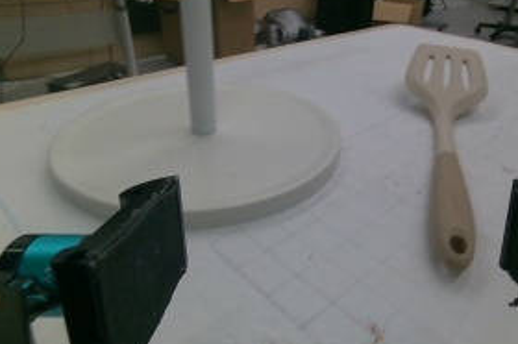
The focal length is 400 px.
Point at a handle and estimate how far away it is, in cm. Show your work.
Location: (452, 208)
Edge pixels: (431, 211), (470, 211)
Size in the image = 470 - 431 = 39 px
True size: about 2.1 cm
Depth = focal length * true size / size in the image = 400 * 2.1 / 39 = 21.5 cm
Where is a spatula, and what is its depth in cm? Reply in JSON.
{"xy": [435, 78], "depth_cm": 38.8}
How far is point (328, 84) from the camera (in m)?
0.444
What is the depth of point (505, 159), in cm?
30.9
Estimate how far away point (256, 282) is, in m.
0.191
